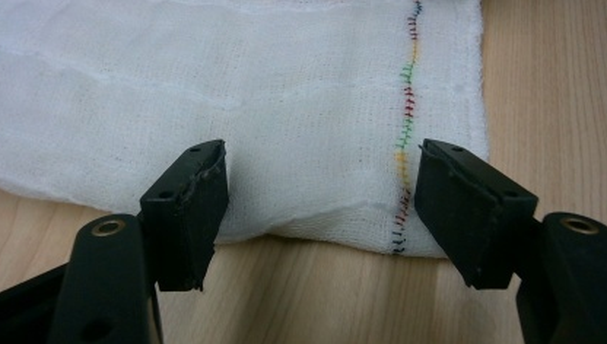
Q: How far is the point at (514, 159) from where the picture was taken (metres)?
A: Looks like 0.12 metres.
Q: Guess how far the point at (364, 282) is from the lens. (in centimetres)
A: Its depth is about 10 centimetres.
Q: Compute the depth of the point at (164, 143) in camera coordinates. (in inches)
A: Roughly 4 inches.
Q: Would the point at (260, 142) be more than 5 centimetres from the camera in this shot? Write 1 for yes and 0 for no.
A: 1
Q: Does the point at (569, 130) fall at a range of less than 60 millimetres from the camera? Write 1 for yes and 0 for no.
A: 0
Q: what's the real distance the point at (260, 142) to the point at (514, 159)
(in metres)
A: Approximately 0.09 metres.
